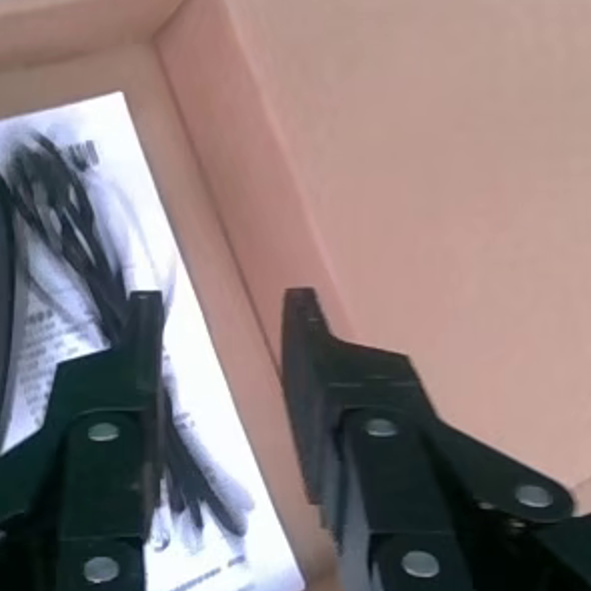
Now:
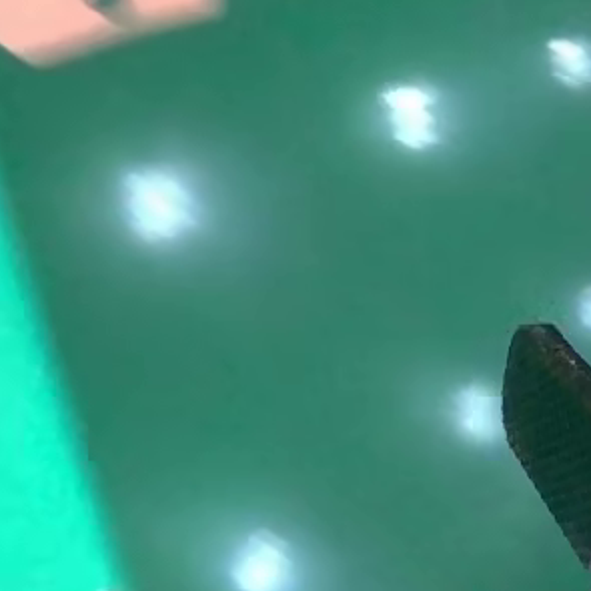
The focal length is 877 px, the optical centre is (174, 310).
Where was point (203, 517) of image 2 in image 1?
out of view
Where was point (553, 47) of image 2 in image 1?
out of view
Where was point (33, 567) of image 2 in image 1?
out of view
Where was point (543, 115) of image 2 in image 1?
out of view
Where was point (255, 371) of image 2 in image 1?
out of view
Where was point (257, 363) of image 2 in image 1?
out of view
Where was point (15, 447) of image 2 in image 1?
out of view
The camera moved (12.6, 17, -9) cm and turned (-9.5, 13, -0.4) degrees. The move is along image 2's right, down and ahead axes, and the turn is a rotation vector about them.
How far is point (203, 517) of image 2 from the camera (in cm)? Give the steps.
Match in image 1: out of view, so can't triangulate
Estimated depth ≈ 58.3 cm
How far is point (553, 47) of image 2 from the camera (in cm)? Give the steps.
Match in image 1: out of view, so can't triangulate
Estimated depth ≈ 81.3 cm
